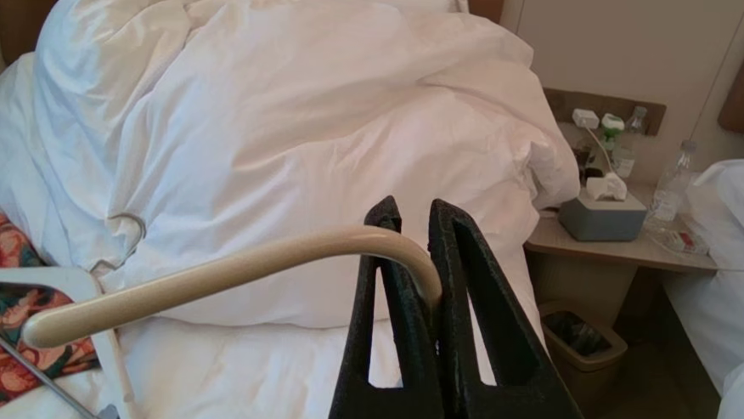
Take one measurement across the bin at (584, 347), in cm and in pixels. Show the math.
True size ~ 24.3 cm
Endpoints: (557, 301), (609, 387)
Size in pixels = sqrt((609 - 557)**2 + (387 - 301)**2) = 100 px
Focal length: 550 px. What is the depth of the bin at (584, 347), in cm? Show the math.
Distance = focal length * true size / size in pixels = 550 * 24.3 / 100 = 133.7 cm
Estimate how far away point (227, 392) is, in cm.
70.2
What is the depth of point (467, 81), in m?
0.951
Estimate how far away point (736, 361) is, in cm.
112.3
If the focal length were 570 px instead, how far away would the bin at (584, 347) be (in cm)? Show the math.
Distance = focal length * true size / size in pixels = 570 * 24.3 / 100 = 138.5 cm
